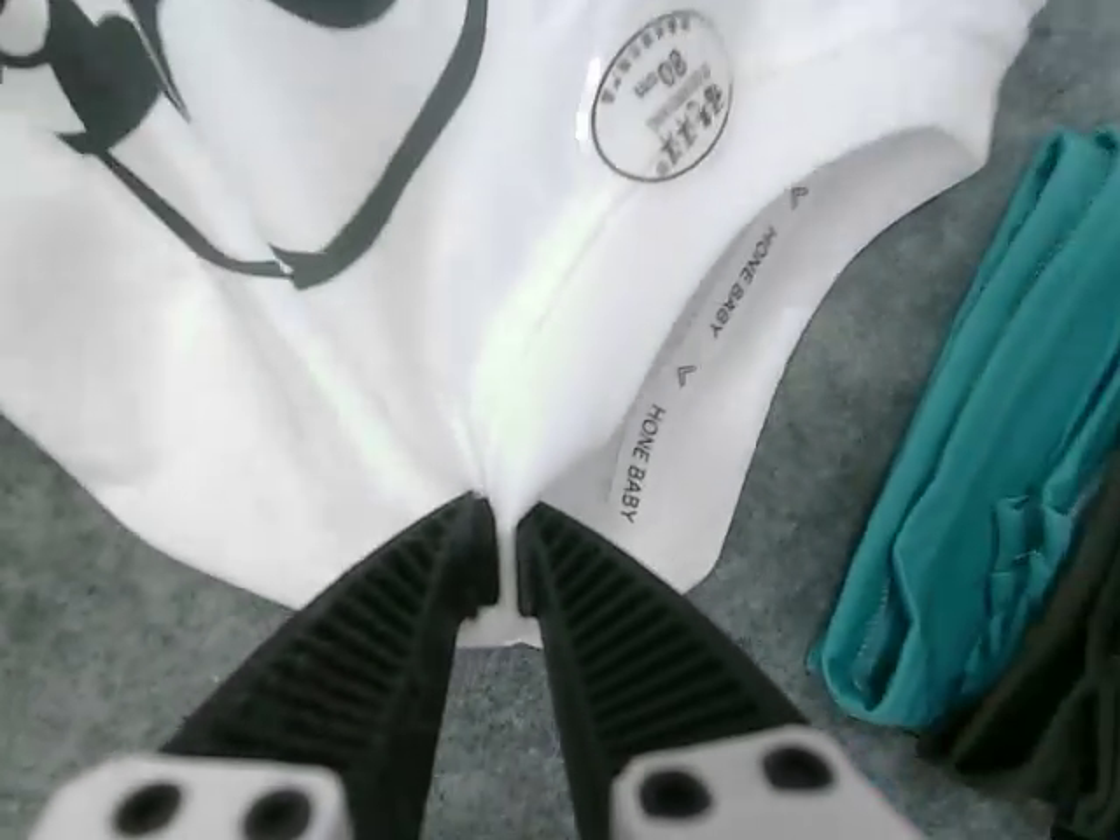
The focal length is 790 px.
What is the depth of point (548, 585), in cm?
10.9
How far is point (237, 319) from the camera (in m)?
0.159
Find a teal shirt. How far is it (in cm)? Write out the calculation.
Position in the image: (1008, 441)
Edges: (923, 397), (1098, 473)
Size in pixels = sqrt((1098 - 923)^2 + (473 - 397)^2) = 191 px
Actual size: about 4.5 cm
Distance from the camera = focal length * actual size / size in pixels = 790 * 4.5 / 191 = 18.6 cm
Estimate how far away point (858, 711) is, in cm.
18.7
